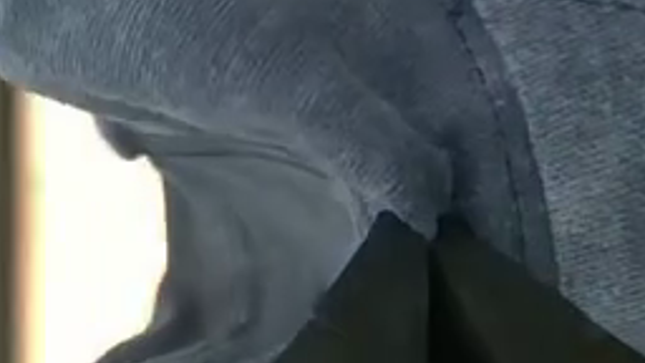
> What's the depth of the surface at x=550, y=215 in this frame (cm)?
It's about 11.4 cm away.
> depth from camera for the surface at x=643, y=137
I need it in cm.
I'd say 11.6 cm.
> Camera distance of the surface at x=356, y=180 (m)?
Looks like 0.108 m.
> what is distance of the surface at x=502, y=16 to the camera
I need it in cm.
It's 12.3 cm away.
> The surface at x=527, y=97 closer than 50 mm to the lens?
no
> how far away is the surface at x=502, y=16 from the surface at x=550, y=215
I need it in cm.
About 3.1 cm, straight-line.
